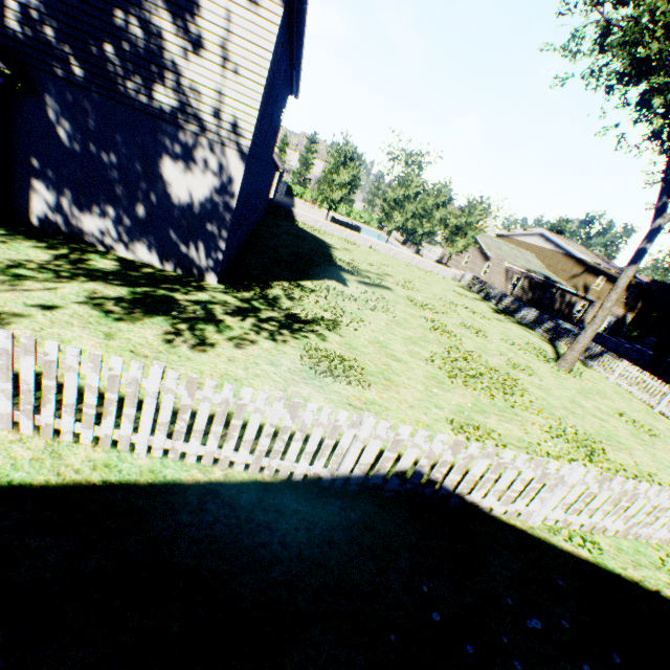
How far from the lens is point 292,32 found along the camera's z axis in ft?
29.4

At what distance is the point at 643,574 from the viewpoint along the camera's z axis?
5.41 metres

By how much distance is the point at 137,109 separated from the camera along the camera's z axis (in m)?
7.71

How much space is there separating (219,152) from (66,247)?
14.5ft

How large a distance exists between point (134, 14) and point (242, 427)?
8.80m

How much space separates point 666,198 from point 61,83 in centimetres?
2063

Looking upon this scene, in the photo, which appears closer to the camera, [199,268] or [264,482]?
[264,482]

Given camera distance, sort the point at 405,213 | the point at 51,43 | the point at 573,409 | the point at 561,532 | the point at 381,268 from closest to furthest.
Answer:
the point at 561,532, the point at 51,43, the point at 573,409, the point at 381,268, the point at 405,213

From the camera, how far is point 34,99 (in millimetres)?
7426

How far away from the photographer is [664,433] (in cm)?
1291

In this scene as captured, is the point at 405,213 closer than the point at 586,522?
No

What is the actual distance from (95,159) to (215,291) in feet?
13.3

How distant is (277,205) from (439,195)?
21580mm

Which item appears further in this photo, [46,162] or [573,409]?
[573,409]

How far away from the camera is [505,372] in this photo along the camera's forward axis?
1244 cm

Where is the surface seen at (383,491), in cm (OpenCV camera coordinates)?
(69, 221, 473)

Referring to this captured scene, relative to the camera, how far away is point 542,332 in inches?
895

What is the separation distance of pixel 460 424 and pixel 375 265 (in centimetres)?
1756

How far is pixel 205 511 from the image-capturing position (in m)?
3.68

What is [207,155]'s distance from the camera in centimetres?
825

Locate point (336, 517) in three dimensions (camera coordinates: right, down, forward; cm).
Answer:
(2, 232, 425)

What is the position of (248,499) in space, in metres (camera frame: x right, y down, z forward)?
(-1.04, 1.98, 4.02)

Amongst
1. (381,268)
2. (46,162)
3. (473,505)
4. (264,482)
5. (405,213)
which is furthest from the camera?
(405,213)
